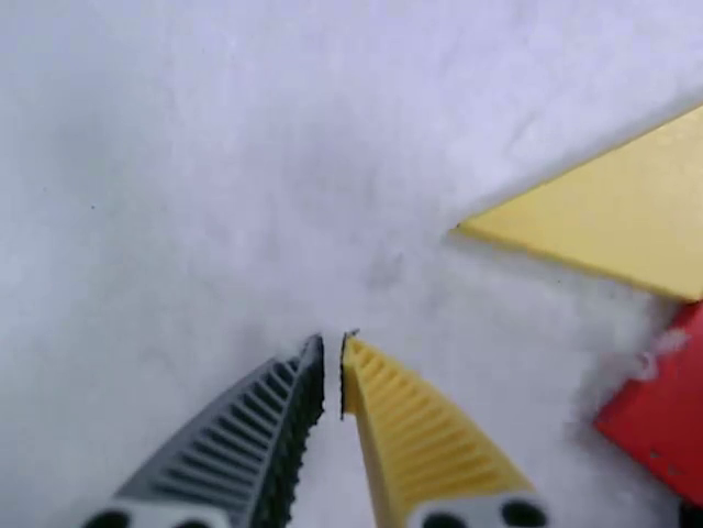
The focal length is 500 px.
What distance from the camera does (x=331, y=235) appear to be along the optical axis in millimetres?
138

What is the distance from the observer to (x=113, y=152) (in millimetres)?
144

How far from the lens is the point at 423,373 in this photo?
0.438ft

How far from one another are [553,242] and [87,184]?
0.130 meters

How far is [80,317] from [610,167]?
0.147 meters

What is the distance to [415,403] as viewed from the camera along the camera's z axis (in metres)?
0.110

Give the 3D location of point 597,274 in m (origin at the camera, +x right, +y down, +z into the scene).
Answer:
(0.068, 0.004, 0.133)

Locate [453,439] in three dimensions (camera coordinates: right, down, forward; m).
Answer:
(0.022, 0.036, 0.099)

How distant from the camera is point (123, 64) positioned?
147 millimetres

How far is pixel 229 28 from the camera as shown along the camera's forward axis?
0.146 metres

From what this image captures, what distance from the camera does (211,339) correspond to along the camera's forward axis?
138 mm

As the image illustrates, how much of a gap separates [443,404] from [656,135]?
88 millimetres

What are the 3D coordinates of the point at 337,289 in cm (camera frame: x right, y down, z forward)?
(-0.1, 0.9, 13.7)

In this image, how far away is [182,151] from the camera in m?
0.143

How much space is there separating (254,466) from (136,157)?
95mm

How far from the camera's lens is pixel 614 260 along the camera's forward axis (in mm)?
127

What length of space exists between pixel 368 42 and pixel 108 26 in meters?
0.077

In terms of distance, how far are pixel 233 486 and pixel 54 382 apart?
81mm
